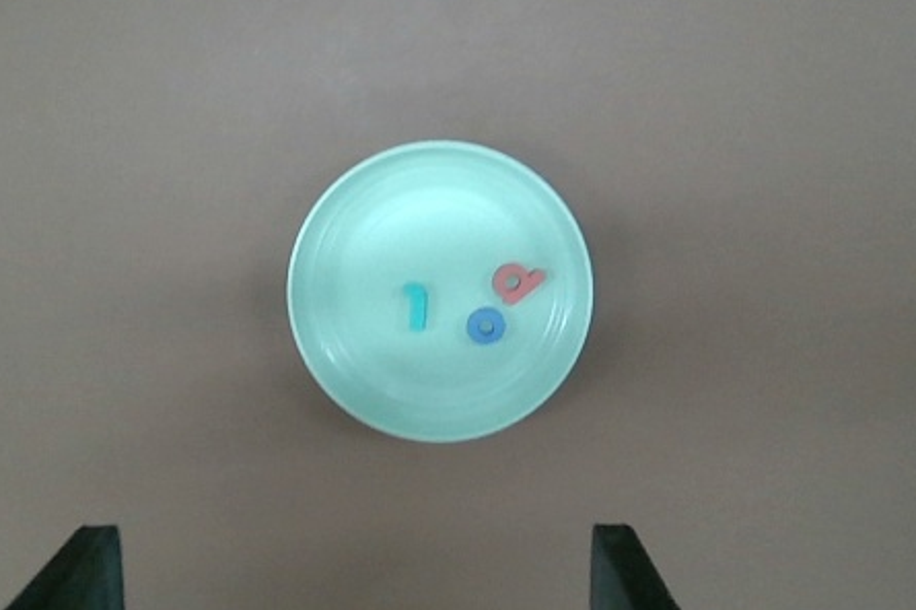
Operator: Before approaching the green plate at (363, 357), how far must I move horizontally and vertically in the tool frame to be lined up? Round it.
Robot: left by 2 cm; down by 5 cm
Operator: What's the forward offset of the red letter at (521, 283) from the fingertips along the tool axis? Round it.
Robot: 37 cm
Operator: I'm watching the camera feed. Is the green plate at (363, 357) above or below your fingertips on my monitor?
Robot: above
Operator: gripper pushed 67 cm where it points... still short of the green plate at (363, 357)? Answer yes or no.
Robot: no
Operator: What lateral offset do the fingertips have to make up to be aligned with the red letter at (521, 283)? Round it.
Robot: right by 8 cm
